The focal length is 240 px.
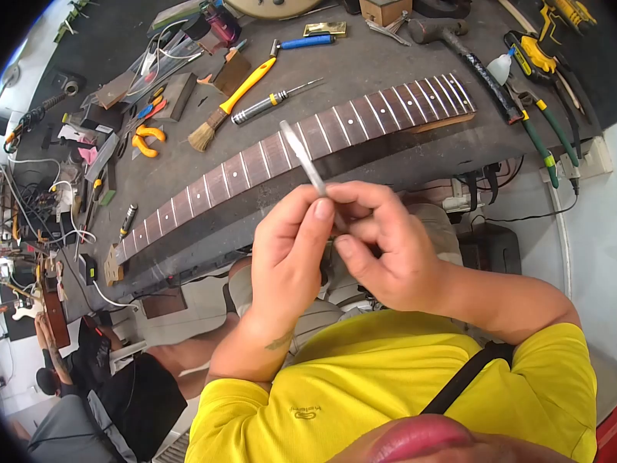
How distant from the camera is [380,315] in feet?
1.225

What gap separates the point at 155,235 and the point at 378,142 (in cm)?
35.6

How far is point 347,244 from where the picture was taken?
194 mm

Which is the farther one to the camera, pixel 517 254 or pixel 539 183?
pixel 517 254

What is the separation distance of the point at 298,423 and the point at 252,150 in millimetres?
312

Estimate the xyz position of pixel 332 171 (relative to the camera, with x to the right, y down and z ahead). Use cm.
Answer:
(2.9, -7.5, 29.1)

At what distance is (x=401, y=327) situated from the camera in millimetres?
335

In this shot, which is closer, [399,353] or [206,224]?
[399,353]

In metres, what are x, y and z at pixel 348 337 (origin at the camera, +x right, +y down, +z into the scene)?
(0.062, 0.166, 0.343)

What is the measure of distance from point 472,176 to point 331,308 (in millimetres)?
511

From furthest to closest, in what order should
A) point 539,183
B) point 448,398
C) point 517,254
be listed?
point 517,254, point 539,183, point 448,398

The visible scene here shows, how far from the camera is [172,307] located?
114.8 centimetres

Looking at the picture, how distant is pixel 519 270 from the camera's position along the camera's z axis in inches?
23.03

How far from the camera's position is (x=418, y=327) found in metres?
0.326

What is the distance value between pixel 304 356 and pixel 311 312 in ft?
0.659

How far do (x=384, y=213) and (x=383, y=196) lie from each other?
13 mm

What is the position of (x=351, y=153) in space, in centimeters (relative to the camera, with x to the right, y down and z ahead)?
(5.2, -9.7, 28.1)

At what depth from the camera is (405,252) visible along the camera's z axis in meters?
0.176

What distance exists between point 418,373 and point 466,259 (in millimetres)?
769

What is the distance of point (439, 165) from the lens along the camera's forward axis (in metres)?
0.252

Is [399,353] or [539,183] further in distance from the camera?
[539,183]

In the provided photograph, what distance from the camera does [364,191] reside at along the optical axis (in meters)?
0.178

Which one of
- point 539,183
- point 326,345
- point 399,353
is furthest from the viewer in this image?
point 539,183
